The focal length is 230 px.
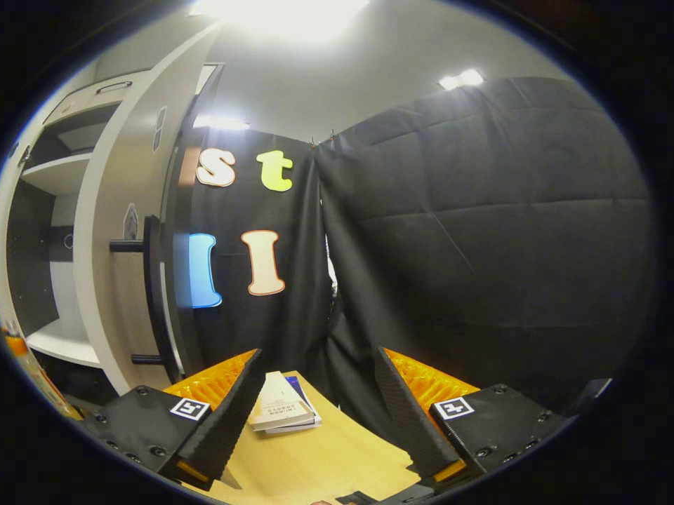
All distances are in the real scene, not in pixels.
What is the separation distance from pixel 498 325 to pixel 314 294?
77.8 cm

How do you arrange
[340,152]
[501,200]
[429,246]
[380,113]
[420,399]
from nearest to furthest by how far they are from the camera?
[420,399] → [501,200] → [429,246] → [380,113] → [340,152]

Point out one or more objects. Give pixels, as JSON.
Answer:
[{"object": "wooden table", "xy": [319, 456]}]

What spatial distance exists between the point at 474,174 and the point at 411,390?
0.689m

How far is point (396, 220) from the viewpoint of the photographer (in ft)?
2.500

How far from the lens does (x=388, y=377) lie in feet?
0.370

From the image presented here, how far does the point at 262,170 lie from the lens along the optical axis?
0.971m

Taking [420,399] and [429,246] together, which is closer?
[420,399]

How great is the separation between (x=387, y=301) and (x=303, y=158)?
95.8 centimetres

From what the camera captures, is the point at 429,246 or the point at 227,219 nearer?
the point at 429,246

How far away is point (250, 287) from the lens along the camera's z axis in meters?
0.863

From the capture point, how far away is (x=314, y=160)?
1171 mm

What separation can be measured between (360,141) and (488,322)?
0.939 meters

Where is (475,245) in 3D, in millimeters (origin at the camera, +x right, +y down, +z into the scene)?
(400, -24, 558)

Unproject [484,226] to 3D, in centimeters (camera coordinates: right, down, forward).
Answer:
(42.3, -8.7, 53.7)

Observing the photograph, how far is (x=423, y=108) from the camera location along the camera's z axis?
64.8 cm

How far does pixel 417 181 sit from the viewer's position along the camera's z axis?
2.290 feet

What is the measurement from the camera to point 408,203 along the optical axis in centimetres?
72.5
